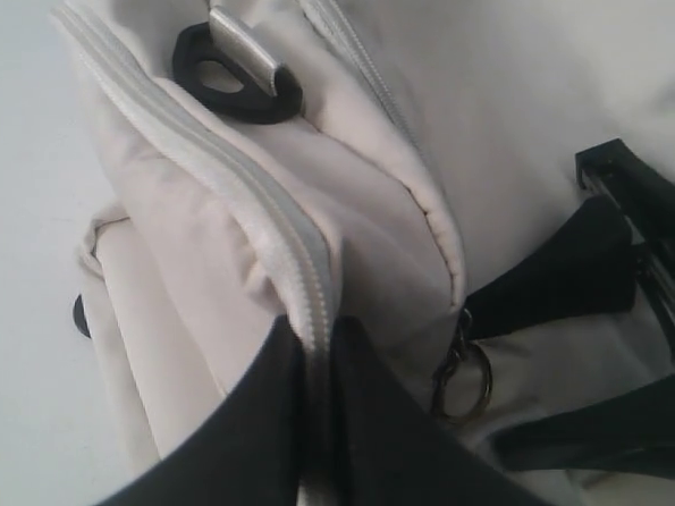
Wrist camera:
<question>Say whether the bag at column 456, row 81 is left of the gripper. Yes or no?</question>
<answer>no</answer>
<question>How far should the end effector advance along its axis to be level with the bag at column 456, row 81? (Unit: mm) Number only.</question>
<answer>188</answer>
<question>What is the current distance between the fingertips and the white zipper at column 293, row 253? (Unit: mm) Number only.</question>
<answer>26</answer>
